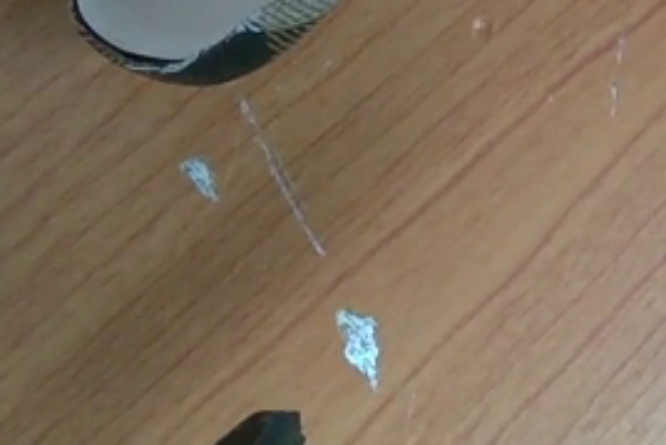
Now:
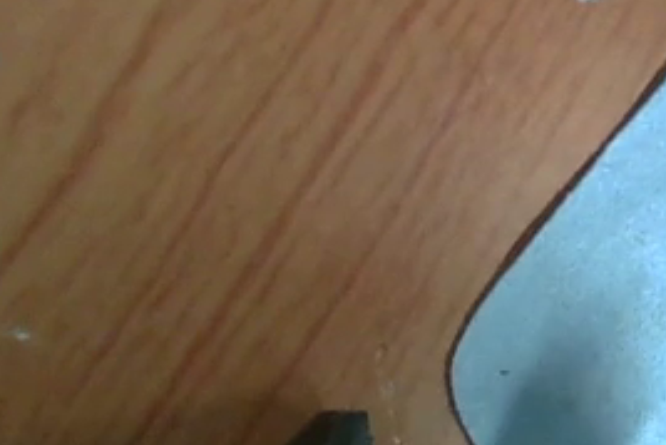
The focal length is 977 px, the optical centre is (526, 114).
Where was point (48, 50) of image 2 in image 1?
out of view
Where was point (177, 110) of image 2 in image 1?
out of view
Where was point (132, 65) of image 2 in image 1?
out of view
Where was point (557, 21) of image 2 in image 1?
out of view
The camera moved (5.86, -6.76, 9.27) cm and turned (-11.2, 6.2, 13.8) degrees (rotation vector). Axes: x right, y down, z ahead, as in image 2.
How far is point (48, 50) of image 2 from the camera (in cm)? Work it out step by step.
Match in image 1: out of view, so can't triangulate
Depth by eye ≈ 8.9 cm
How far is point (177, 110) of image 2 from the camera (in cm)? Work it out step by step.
Match in image 1: out of view, so can't triangulate
Depth by eye ≈ 9.2 cm
